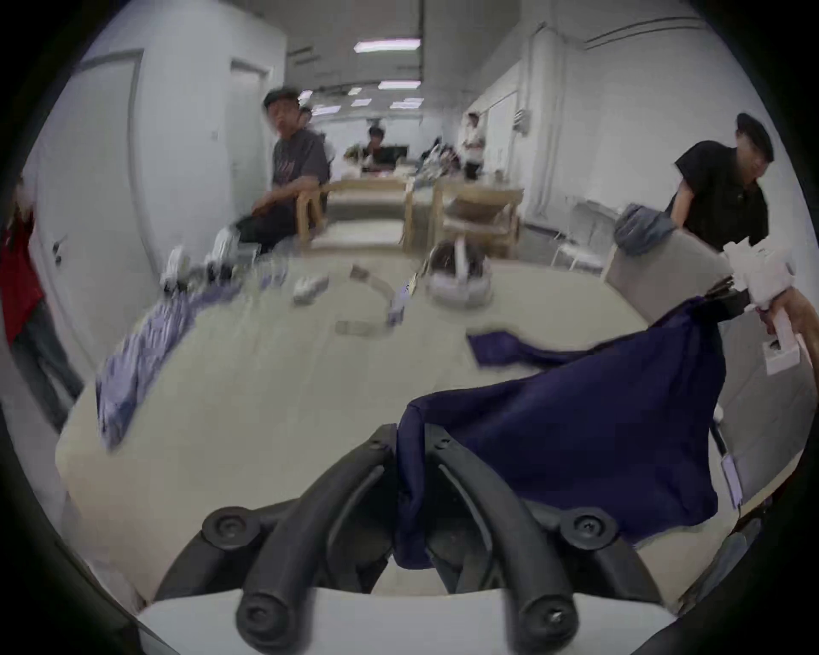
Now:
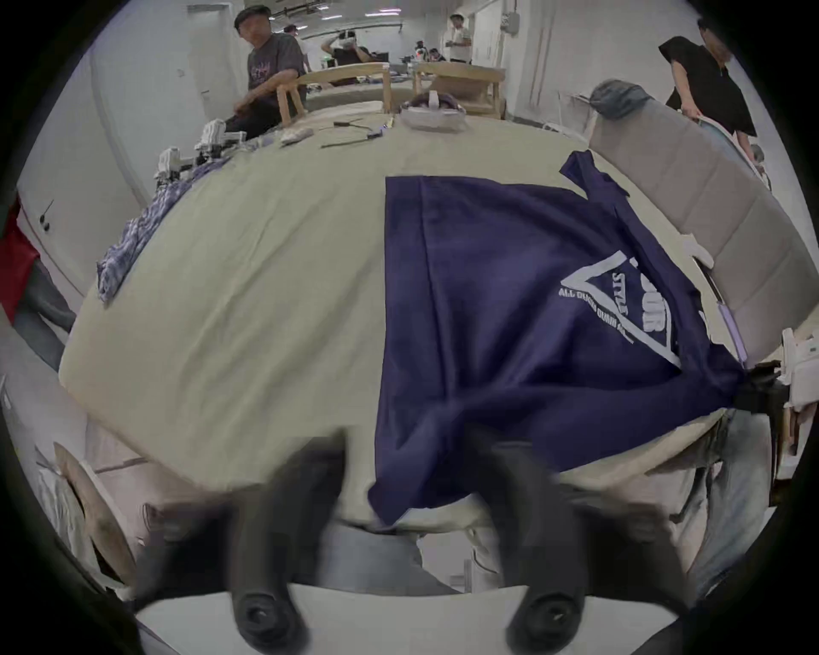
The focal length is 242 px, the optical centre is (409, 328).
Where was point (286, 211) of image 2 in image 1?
[302, 459]
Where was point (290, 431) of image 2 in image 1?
out of view
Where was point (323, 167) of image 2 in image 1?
[339, 378]
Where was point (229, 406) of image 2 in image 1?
out of view
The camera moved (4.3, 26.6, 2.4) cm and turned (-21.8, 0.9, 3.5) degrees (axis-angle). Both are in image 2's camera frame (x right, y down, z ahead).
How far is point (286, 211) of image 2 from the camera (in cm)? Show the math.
Match in image 1: (302, 459)
Lens distortion: too large to triangulate
Depth ≈ 32.9 cm
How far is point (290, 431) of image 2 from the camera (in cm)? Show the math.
Match in image 1: out of view, so can't triangulate
Depth ≈ 17.7 cm
